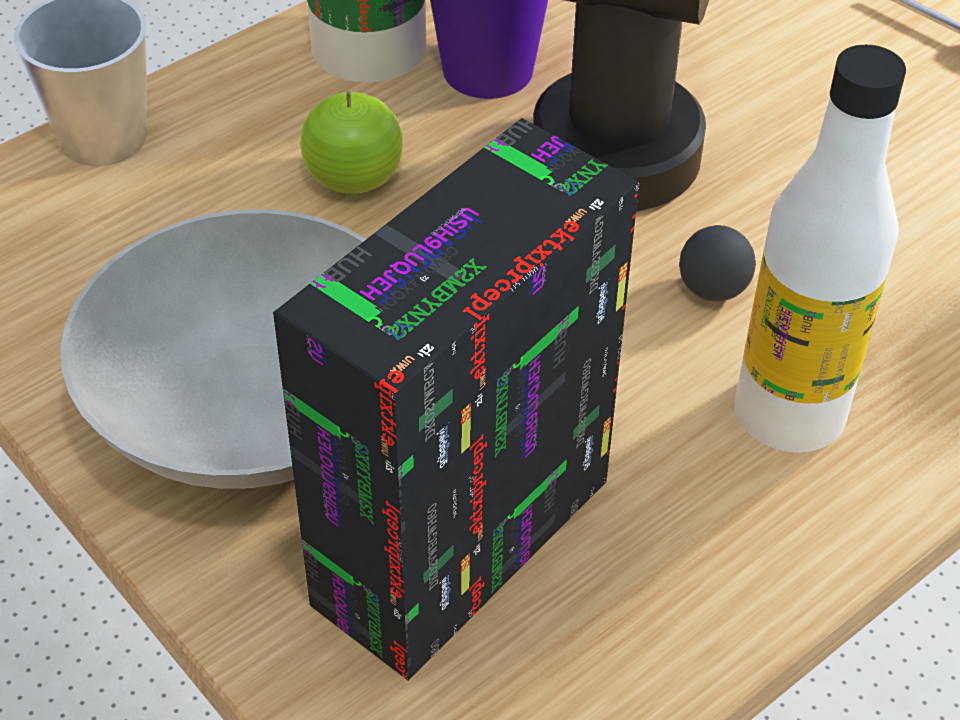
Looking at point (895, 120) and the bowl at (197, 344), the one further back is point (895, 120).
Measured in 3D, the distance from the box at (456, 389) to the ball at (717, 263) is 294 millimetres.
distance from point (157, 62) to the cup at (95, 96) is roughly 1468 millimetres
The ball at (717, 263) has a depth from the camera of 902 millimetres.
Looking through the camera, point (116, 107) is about 969 millimetres away.
